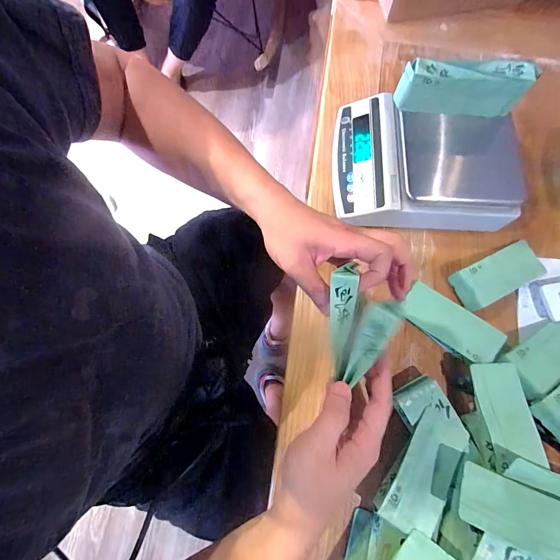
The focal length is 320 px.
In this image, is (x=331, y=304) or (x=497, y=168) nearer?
(x=331, y=304)

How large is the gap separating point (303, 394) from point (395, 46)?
1.977 ft

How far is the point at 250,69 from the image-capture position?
145.8cm

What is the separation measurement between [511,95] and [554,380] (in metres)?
0.354

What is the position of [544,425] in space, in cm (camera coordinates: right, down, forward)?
(30.8, 16.9, 37.2)

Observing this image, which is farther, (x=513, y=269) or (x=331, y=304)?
(x=513, y=269)

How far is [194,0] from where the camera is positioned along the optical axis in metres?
0.993

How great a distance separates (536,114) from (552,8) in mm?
245

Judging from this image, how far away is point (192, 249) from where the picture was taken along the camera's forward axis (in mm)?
591

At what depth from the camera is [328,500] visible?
0.252 m

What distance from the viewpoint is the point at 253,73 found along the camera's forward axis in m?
1.459

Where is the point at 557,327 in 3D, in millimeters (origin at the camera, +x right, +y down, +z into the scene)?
(366, 63, 422)

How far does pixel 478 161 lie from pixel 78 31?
480mm

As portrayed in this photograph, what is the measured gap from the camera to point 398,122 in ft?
1.479

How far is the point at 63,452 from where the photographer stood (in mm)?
228

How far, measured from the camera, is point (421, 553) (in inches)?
12.72

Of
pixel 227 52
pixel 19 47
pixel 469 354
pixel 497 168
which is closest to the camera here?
pixel 19 47

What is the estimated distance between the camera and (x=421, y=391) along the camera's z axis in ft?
1.278

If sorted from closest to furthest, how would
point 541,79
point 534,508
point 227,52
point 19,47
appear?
point 19,47 < point 534,508 < point 541,79 < point 227,52

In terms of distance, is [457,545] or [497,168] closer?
[457,545]

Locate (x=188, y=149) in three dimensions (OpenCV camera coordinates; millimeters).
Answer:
(-95, -137, 334)

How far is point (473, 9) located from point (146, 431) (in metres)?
0.829

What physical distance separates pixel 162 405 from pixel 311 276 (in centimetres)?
23.2
